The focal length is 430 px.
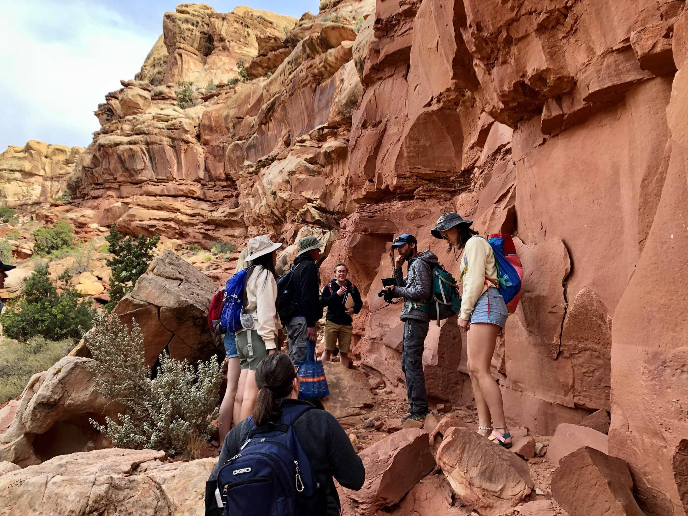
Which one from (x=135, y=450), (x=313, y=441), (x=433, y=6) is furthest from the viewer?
(x=433, y=6)

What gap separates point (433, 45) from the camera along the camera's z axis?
6645 mm

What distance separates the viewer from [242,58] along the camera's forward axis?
37625mm

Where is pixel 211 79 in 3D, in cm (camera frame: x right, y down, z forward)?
(-1126, -1524, 3625)

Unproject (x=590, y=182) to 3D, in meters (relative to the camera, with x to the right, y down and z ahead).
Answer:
(1.90, -0.58, 3.28)

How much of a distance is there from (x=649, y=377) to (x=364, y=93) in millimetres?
8235

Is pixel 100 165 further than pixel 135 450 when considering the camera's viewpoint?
Yes

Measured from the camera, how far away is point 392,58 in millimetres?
8266

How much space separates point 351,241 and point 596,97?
16.5 feet

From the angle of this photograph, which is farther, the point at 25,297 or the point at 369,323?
the point at 25,297

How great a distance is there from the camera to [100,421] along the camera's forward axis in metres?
5.01

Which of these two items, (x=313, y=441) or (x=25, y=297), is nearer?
(x=313, y=441)

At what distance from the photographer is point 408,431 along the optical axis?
3256mm

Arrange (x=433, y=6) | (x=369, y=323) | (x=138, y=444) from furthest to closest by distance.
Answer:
(x=369, y=323) → (x=433, y=6) → (x=138, y=444)

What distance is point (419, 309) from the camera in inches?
166

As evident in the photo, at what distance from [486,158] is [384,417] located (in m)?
3.71

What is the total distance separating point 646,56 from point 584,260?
142cm

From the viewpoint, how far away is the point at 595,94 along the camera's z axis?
3066mm

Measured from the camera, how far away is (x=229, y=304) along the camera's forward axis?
13.5 ft

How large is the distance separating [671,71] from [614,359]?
1834mm

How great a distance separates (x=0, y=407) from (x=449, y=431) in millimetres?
8970

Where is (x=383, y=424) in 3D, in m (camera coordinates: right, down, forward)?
(0.41, 1.76, 4.52)

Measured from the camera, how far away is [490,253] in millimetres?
3381
